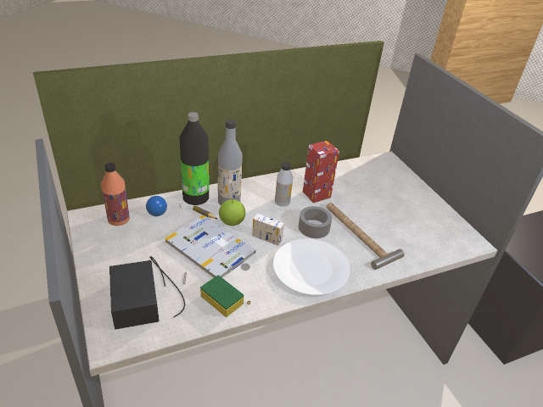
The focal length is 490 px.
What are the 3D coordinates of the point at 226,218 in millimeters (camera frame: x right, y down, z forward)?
(-139, 46, 1498)

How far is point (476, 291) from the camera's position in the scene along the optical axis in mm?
1663

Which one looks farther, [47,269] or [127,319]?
[127,319]

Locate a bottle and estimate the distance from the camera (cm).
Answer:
(229, 166), 150.8 cm

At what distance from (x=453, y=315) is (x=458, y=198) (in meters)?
0.45

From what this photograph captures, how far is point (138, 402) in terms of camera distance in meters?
1.71

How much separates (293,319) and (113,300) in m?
1.00

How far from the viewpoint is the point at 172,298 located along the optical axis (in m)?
1.30

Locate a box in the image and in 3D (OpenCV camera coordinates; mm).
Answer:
(267, 229), at (-11, 78, 1465)

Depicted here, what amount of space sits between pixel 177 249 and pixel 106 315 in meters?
0.28

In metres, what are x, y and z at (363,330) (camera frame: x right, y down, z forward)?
(0.380, 0.524, 2.018)

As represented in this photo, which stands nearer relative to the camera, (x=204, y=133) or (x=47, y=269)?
(x=47, y=269)

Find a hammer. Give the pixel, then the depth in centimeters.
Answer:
[367,240], 149.9 centimeters

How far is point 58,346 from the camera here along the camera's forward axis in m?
1.86

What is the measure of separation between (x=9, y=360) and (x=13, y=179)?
1.18 m

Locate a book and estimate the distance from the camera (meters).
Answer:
(209, 247), 1.439 meters

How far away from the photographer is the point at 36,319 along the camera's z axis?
1.95 metres

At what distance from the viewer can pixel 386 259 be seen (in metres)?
1.44

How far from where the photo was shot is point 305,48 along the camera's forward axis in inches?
70.57

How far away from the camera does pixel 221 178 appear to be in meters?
1.55

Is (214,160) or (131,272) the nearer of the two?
(131,272)
